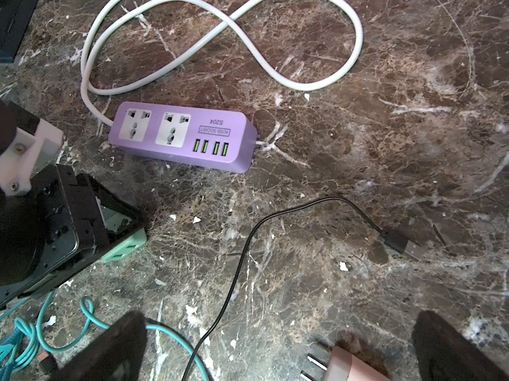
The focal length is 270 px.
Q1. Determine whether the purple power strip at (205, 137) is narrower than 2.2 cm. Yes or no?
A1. No

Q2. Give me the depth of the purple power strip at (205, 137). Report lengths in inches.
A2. 10.3 in

